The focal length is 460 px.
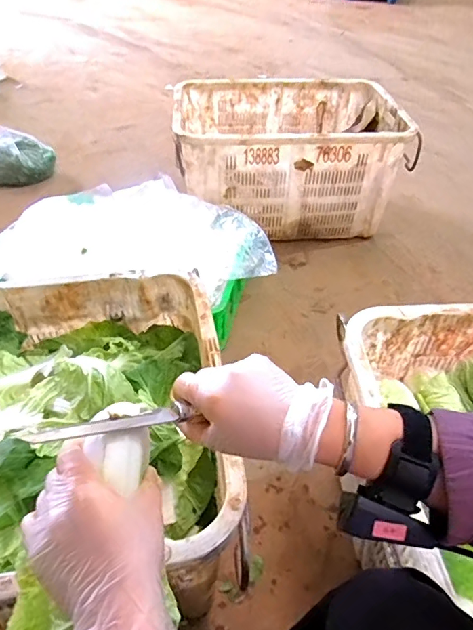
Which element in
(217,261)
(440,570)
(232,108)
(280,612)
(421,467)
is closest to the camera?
(421,467)

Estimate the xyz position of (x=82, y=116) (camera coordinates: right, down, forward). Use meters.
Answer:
(-0.719, -0.928, 2.146)

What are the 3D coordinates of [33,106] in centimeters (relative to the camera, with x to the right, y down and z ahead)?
(-99.3, -102.3, 225.2)

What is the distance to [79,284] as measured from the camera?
29.58 inches

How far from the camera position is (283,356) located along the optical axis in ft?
3.670

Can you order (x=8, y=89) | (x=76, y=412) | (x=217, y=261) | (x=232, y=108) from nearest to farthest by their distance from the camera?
1. (x=76, y=412)
2. (x=217, y=261)
3. (x=232, y=108)
4. (x=8, y=89)

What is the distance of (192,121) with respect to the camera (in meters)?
1.569

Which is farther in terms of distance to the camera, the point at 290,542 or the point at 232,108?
the point at 232,108

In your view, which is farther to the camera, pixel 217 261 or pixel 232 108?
pixel 232 108

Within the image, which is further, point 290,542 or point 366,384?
point 290,542

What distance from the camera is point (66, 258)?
3.682ft

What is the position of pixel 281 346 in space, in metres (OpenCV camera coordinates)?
(0.112, 0.078, 1.139)

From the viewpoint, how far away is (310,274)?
1.347 metres

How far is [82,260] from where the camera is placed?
3.707 feet

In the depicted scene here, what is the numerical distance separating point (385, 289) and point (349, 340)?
696 mm

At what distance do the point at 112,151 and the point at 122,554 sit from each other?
1.877 metres

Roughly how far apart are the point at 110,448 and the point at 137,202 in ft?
3.320

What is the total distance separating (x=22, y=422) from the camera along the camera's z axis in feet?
2.005

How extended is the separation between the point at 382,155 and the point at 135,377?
0.962 metres

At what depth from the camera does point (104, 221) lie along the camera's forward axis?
1205mm

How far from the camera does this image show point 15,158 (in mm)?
1627

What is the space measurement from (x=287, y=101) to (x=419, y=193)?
589mm

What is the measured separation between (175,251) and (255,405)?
889 millimetres
